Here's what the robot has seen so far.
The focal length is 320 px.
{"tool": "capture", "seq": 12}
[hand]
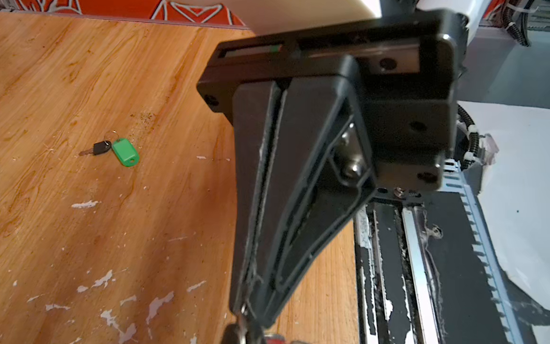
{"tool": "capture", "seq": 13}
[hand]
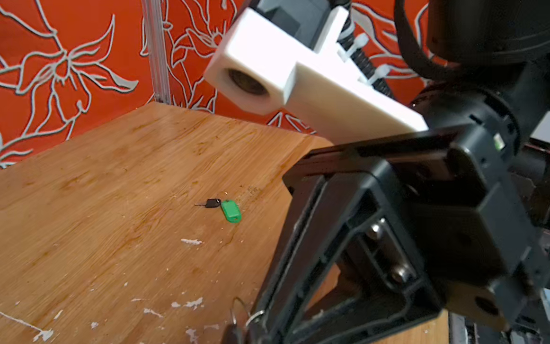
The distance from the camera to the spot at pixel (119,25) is 29.2 in.
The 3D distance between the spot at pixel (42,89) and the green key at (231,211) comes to 19.1 in.
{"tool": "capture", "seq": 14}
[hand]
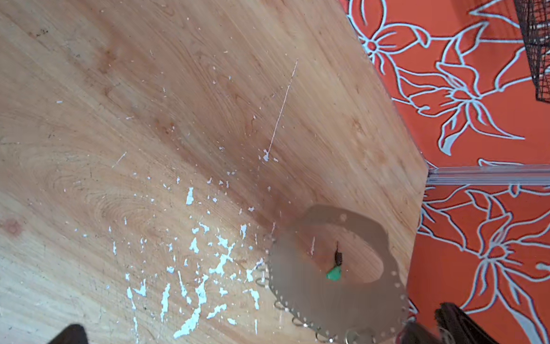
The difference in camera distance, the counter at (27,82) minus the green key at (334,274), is -13.4 in.
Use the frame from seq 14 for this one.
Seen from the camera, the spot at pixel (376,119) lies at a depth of 29.2 in.
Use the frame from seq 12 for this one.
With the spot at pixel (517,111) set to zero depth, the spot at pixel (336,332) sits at -7.5 in.
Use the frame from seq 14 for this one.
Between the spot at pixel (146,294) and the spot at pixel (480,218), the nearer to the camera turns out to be the spot at pixel (146,294).
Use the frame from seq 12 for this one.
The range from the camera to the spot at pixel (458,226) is 14.1 in.
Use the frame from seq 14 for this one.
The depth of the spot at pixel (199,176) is 15.3 in.
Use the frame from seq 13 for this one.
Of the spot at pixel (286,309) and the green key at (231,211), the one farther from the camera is the green key at (231,211).
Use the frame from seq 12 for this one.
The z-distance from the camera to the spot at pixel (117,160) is 14.9 in.
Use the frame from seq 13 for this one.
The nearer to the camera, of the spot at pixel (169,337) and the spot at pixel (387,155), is the spot at pixel (387,155).
